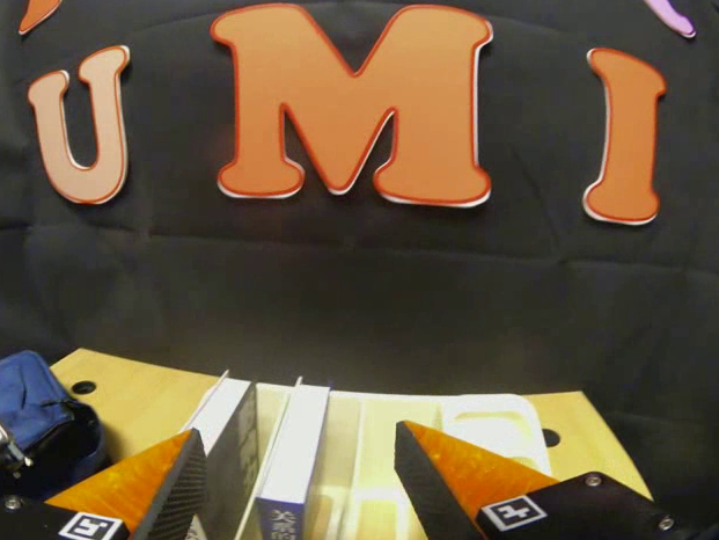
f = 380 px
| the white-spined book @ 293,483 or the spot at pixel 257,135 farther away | the spot at pixel 257,135 |
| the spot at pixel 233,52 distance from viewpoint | 38 cm |
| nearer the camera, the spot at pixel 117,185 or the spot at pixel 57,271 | the spot at pixel 117,185 |
